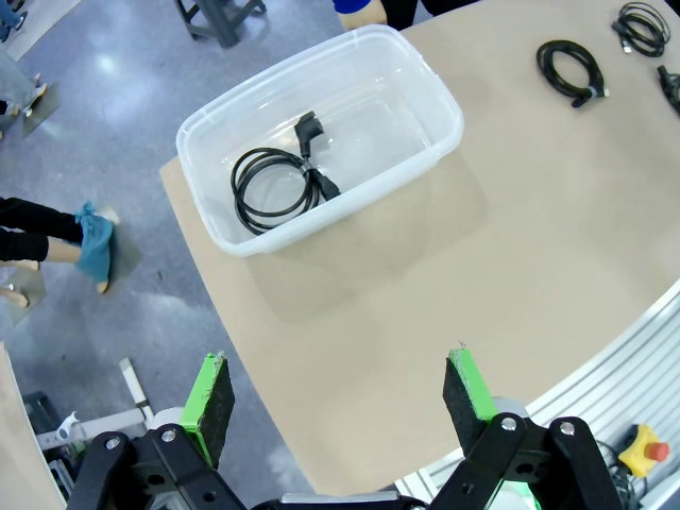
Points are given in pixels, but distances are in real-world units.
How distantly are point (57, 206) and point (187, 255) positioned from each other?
3.139 feet

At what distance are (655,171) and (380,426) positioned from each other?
23.80 inches

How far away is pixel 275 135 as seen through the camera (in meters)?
0.552

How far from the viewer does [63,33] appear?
2.003 m

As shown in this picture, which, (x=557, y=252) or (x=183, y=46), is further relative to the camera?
(x=183, y=46)

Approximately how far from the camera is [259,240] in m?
0.423

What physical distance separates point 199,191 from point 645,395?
86.0 centimetres

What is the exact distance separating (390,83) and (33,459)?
1.235 m

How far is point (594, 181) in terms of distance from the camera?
49.1cm

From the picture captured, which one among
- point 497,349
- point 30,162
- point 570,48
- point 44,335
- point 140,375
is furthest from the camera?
point 30,162

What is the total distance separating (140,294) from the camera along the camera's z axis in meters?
1.548

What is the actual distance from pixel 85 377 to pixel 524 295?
6.174ft

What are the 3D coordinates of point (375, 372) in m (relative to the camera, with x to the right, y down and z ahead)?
(0.050, 0.144, 0.497)

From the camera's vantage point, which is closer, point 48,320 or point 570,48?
point 570,48

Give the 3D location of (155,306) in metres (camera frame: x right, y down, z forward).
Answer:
(-0.784, 0.182, 1.528)

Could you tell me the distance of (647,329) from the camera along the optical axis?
1.873 ft

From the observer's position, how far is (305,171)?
1.663 feet

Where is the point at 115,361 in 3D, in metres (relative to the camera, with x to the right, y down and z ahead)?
(-1.016, 0.446, 1.521)

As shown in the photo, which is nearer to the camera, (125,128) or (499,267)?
(499,267)

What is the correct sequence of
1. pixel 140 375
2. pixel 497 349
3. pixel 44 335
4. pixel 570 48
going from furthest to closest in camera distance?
pixel 44 335
pixel 140 375
pixel 570 48
pixel 497 349

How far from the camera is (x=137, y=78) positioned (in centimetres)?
174.6

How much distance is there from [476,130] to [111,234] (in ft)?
5.351

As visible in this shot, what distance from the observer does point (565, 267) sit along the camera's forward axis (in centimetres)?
48.0
